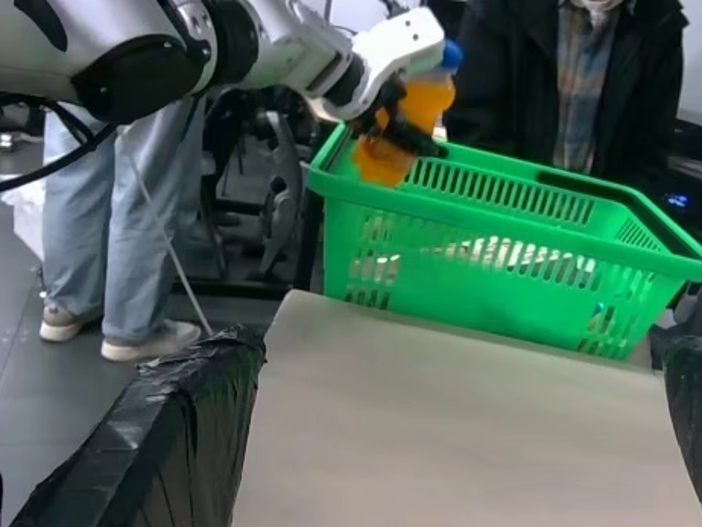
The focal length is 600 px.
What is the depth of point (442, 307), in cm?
61.4
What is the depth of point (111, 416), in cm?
6.6
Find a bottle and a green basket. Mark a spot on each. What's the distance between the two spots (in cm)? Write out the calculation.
Bottle: at (382, 161), depth ~ 55.9 cm
Green basket: at (490, 242), depth ~ 57.8 cm
Offset in the image plane ~ 12.7 cm
Depth offset = 57.8 - 55.9 = 1.9 cm
Straight-line distance = sqrt(offset in the image plane**2 + depth offset**2) = sqrt(12.7**2 + 1.9**2) = 12.8 cm
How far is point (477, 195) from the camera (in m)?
0.788
